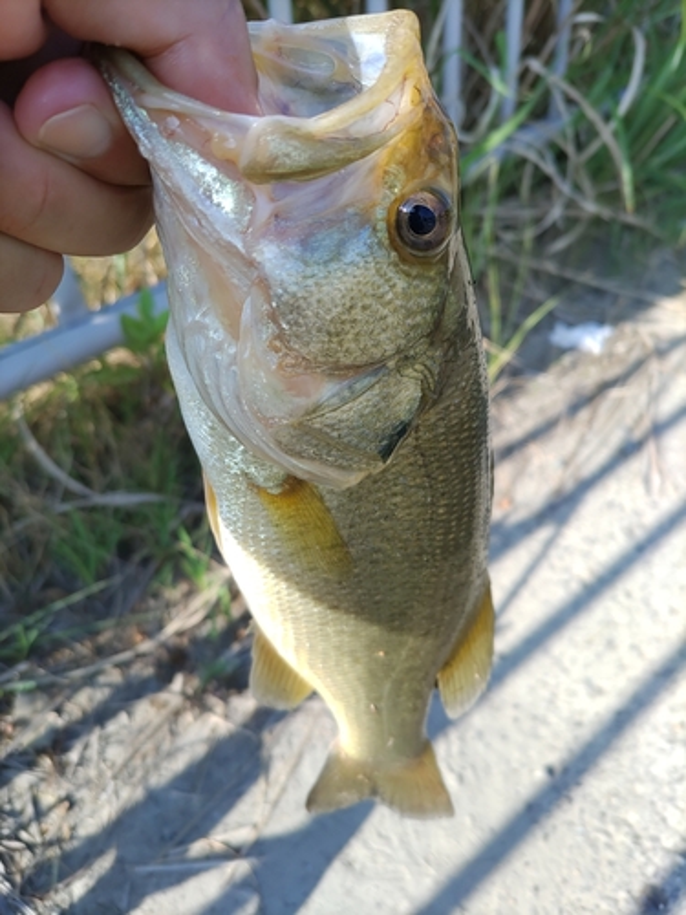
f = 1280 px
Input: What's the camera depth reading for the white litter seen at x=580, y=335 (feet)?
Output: 4.2
